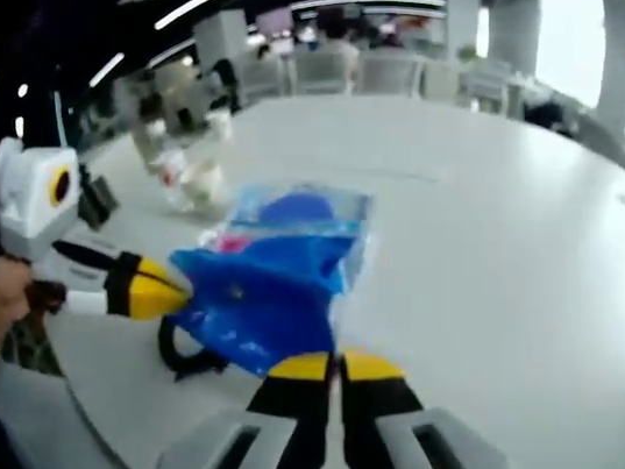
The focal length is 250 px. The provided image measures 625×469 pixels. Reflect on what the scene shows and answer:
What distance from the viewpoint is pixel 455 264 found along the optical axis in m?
0.263

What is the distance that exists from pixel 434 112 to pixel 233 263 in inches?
31.45

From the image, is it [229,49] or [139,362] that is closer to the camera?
[139,362]

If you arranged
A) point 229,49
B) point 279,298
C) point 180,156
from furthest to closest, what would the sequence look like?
point 229,49, point 180,156, point 279,298

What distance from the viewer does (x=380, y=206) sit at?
1.173 feet

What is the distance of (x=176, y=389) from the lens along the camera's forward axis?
7.82 inches

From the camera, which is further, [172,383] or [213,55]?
[213,55]

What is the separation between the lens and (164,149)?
35.1 cm

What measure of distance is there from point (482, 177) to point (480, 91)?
2.767 metres

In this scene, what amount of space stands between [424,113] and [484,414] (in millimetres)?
786

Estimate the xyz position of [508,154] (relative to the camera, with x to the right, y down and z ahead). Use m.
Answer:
(0.477, -0.207, 0.448)

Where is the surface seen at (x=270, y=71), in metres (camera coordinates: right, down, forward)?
(-0.510, -1.857, 2.357)

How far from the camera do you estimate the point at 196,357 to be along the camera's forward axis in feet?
0.689

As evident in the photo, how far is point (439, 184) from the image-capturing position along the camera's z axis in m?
0.382

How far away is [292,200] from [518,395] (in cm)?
38.8

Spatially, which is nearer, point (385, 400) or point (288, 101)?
point (385, 400)

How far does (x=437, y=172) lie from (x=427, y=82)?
2652mm

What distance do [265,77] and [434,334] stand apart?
9.796 ft

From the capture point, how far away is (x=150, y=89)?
3.808 m

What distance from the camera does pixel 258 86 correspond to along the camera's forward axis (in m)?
2.479

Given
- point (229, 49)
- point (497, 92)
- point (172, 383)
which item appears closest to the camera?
point (172, 383)

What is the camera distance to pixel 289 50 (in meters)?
2.652

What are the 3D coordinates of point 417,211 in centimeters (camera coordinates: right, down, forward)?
(15.4, -3.5, 34.1)
